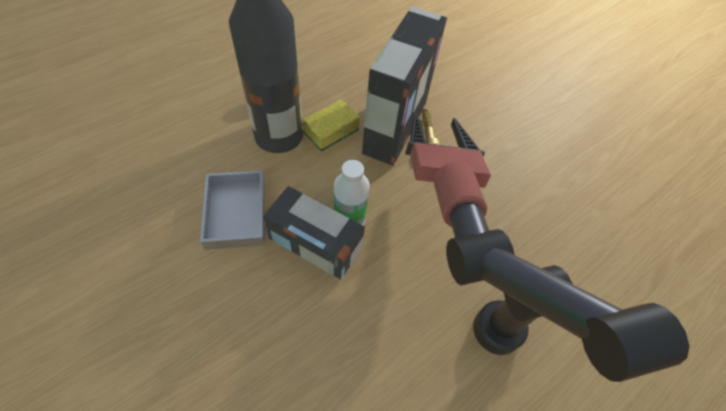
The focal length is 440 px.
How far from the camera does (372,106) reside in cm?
67.5

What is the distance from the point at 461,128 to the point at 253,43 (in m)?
0.330

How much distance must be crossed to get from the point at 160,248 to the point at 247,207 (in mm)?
142

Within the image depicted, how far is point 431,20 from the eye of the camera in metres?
0.691

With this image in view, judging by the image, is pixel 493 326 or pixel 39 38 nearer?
pixel 493 326

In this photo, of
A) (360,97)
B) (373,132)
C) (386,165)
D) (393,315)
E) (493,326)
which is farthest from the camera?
(360,97)

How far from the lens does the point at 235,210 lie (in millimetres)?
700

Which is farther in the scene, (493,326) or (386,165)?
(386,165)

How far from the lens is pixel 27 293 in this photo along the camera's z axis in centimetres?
61.1

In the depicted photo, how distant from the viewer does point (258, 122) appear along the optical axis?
71.1 cm

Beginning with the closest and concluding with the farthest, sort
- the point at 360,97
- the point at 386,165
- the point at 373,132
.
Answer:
the point at 373,132, the point at 386,165, the point at 360,97

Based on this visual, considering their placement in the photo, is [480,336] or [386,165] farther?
[386,165]

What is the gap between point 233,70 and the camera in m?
0.876

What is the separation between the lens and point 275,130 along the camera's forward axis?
0.720 m

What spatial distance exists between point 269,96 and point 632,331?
540 mm

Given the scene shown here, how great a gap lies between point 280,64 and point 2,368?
53.6 cm

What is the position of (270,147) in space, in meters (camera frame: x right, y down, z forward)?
(-0.161, -0.100, 0.758)

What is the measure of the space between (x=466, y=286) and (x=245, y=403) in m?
0.347

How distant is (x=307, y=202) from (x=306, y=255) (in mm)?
80

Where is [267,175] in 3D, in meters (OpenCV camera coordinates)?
(-0.163, -0.050, 0.743)

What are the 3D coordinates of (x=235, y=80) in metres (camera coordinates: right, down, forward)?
(-0.252, -0.246, 0.860)

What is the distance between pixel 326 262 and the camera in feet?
2.056

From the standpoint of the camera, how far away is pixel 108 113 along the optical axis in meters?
0.796
